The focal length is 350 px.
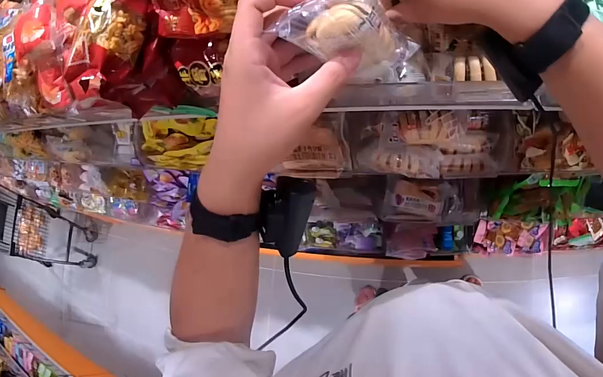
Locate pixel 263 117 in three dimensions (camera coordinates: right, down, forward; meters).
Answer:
(-0.026, -0.047, 0.230)

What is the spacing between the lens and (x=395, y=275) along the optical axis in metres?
1.46

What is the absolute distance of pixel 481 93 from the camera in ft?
0.97

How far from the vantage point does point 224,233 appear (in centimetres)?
27.3

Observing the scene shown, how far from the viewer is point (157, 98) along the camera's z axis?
0.36 metres

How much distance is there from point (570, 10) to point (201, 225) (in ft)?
1.01

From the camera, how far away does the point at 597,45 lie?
150mm

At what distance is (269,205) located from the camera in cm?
30.1

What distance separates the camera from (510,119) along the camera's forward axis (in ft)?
1.48

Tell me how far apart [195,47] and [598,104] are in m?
0.34

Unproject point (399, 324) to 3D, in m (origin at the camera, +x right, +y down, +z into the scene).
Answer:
(0.102, 0.152, 0.353)

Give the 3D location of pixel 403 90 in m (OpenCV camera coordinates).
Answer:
(0.111, -0.107, 0.361)

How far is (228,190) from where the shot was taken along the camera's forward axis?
0.844ft

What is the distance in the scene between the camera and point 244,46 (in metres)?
0.22

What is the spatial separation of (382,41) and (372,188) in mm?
643

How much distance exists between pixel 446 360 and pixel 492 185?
0.53 m
